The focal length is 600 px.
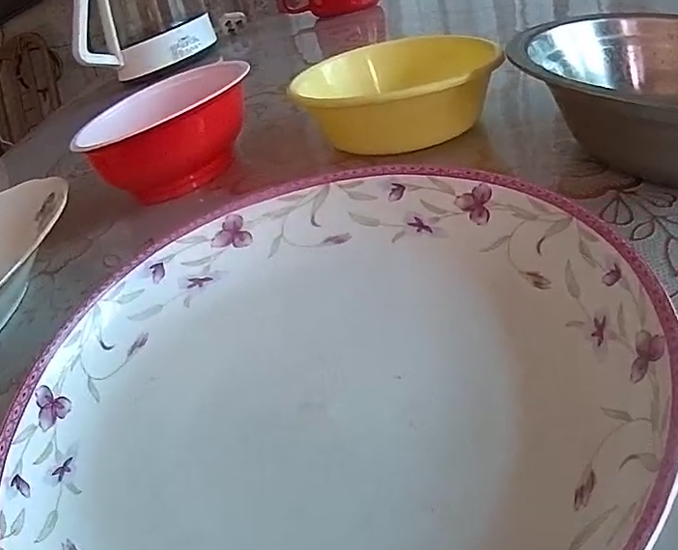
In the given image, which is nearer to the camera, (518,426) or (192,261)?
(518,426)

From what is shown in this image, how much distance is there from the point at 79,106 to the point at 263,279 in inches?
25.88

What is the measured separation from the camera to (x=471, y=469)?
0.138m

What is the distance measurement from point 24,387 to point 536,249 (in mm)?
173

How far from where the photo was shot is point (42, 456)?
0.168m

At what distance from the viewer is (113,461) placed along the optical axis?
0.172 meters

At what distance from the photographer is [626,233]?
0.685ft

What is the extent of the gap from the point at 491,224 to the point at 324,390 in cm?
7.4

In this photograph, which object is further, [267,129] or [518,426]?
[267,129]

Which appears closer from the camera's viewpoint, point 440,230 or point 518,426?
point 518,426

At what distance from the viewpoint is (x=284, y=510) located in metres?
0.146

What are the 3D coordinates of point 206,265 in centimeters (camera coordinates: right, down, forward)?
(-5.0, -0.5, 22.0)

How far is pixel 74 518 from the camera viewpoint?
0.156 metres

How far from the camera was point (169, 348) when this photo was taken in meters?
0.203

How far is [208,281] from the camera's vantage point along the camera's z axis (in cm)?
21.8

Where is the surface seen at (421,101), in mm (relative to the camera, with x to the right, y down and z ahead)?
(34, -82, 268)

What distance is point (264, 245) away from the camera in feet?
0.725

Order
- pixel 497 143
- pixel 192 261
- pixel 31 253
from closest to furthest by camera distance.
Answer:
pixel 192 261, pixel 31 253, pixel 497 143

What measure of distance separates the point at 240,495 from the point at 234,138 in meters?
0.242

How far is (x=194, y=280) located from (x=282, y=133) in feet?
0.614

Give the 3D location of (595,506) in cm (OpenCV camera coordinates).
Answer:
(5.3, 4.8, 10.9)

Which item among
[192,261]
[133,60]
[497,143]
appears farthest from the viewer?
[133,60]

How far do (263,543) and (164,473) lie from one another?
4.3 centimetres
